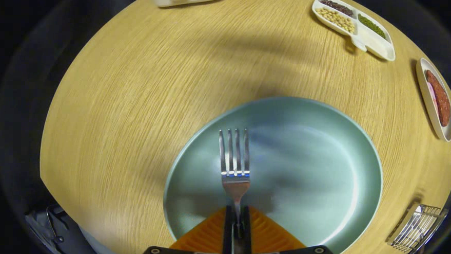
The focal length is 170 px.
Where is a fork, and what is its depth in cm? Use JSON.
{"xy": [235, 173], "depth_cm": 13.5}
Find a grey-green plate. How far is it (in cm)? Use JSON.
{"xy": [315, 188], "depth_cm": 14.6}
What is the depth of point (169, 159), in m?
0.16
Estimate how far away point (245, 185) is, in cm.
13.3
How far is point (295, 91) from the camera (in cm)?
16.2
